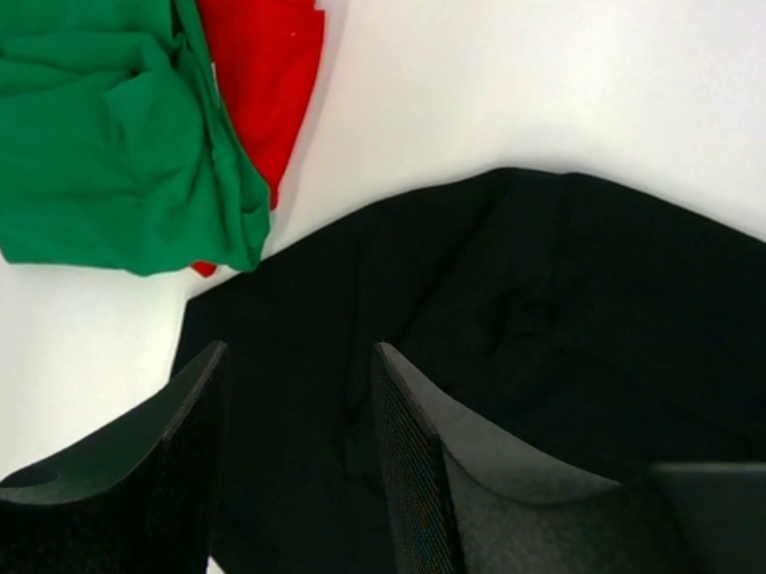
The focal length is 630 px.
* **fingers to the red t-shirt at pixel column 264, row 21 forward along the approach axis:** 12 inches.
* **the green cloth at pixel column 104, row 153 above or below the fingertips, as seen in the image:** Above.
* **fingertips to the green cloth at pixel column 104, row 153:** 13 inches.
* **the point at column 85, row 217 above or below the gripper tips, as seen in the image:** Above.
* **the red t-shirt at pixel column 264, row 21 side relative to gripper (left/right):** Left.
